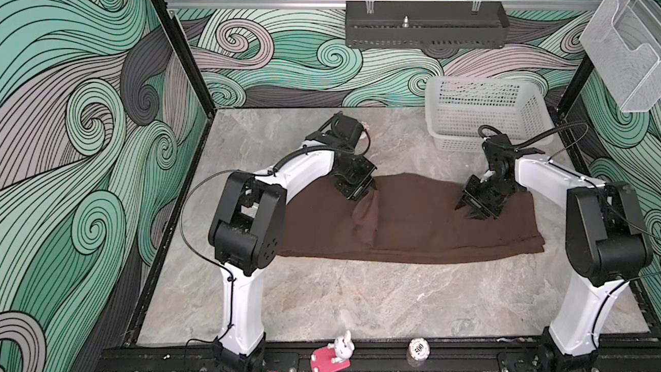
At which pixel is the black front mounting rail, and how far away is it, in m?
(633, 365), 0.760 m
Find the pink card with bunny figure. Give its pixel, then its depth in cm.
(334, 357), 72.1 cm
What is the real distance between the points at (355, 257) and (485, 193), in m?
0.345
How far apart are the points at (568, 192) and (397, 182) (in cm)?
55.4
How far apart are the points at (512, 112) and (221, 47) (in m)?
0.946
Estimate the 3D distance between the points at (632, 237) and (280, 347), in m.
0.692
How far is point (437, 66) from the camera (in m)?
1.188
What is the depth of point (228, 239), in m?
0.541
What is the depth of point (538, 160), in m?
0.693
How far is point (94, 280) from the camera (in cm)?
76.0
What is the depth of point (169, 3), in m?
0.980
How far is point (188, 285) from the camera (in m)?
0.871
